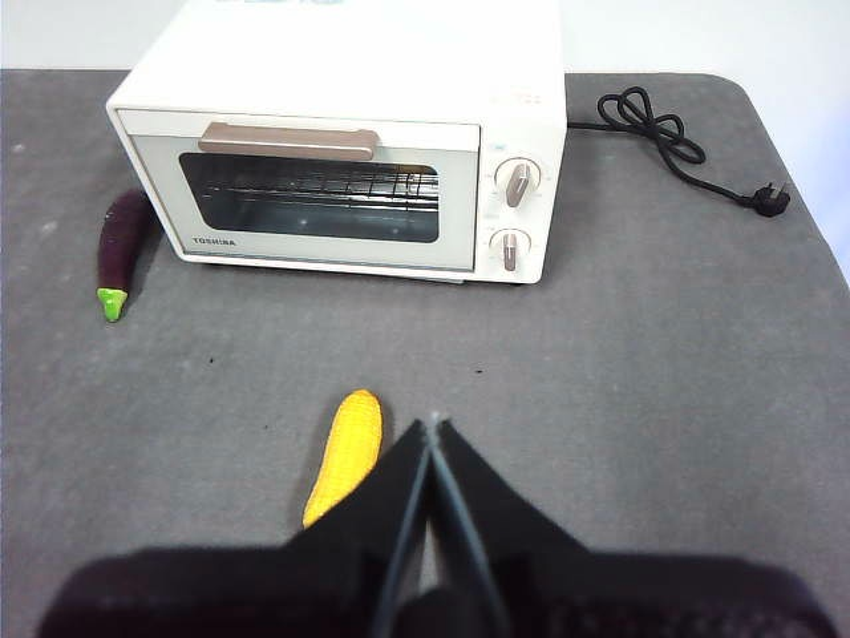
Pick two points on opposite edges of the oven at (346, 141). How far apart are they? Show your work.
Actual size ≈ 35.6 cm
Endpoints: (122, 141), (563, 141)
Size in pixels = 563 - 122 = 441 px
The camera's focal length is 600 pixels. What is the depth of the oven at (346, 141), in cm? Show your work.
Distance from the camera = focal length × actual size / size in pixels = 600 × 35.6 / 441 = 48.4 cm
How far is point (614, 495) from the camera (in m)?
0.474
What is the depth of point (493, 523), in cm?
8.6
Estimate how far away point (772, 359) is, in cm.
55.6
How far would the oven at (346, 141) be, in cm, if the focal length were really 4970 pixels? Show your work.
Distance from the camera = focal length × actual size / size in pixels = 4970 × 35.6 / 441 = 401.2 cm
